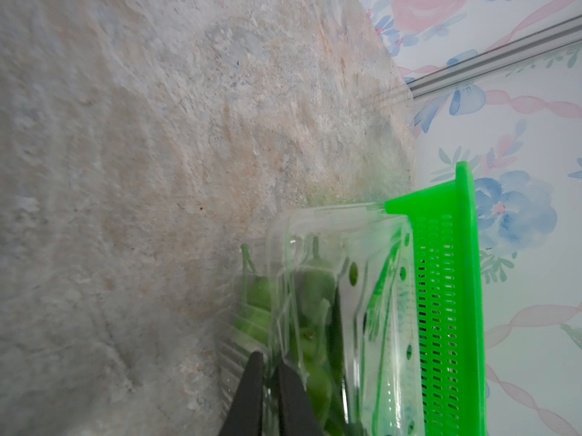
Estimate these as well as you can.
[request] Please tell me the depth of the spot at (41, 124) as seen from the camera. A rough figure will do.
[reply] Maybe 8 cm.
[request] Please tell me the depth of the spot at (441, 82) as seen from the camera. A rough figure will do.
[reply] Maybe 57 cm.
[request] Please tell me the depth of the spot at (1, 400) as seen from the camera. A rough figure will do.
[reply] Maybe 6 cm.
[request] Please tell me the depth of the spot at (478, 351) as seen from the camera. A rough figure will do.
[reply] Maybe 22 cm.
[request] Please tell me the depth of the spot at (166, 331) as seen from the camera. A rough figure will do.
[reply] Maybe 11 cm.
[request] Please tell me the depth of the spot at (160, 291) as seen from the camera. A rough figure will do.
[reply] Maybe 10 cm.
